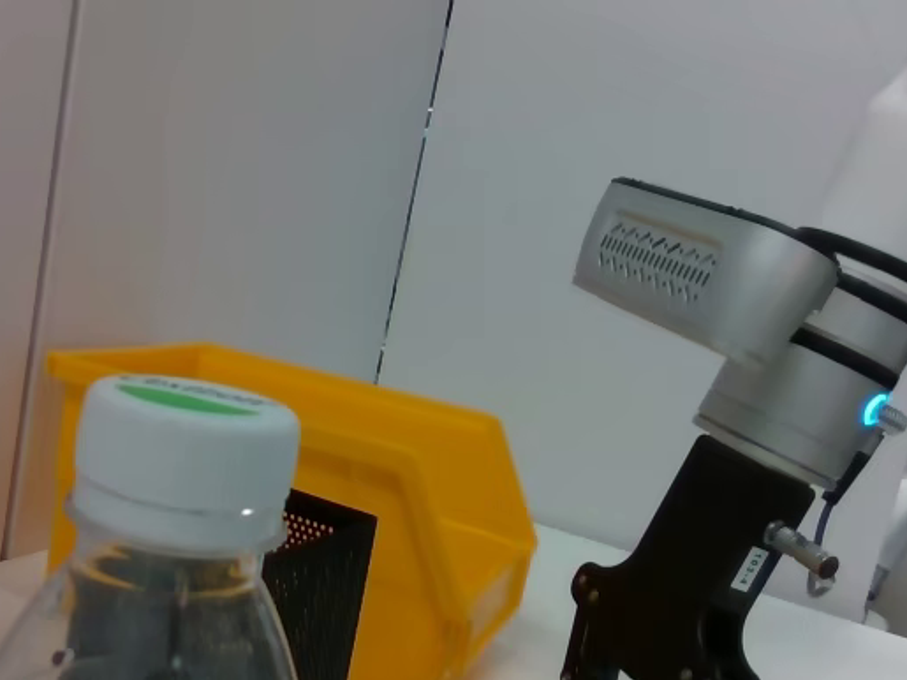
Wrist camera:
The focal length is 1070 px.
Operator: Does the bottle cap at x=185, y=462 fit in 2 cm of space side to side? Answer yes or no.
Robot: No
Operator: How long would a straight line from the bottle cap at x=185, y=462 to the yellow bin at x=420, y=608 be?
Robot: Approximately 31.0 cm
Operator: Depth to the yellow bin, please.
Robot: Approximately 44.2 cm
